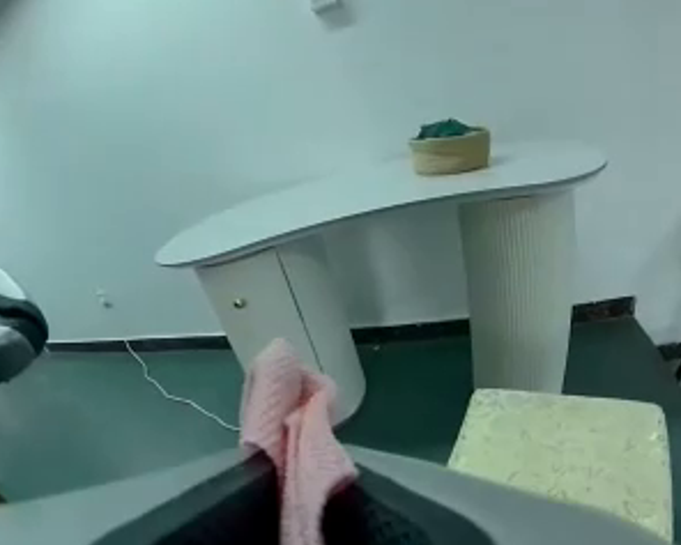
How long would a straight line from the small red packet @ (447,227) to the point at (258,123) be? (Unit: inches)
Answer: can't see any small red packet
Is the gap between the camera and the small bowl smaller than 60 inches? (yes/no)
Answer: yes
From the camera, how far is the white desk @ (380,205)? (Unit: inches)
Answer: 29.1 inches
